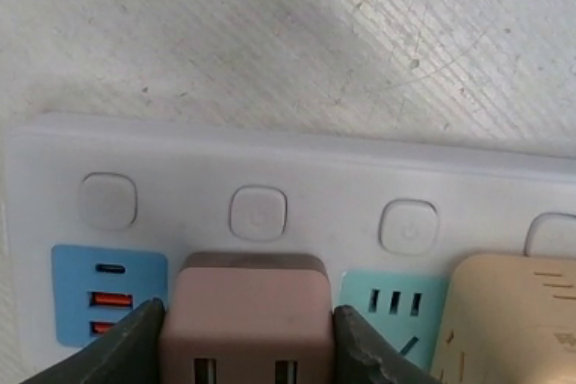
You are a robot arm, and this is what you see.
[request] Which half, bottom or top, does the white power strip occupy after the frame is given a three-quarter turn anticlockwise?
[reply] bottom
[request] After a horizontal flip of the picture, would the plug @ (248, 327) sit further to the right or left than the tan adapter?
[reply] right
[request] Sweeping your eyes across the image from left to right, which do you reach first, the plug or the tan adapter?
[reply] the plug
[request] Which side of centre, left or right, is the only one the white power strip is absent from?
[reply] left
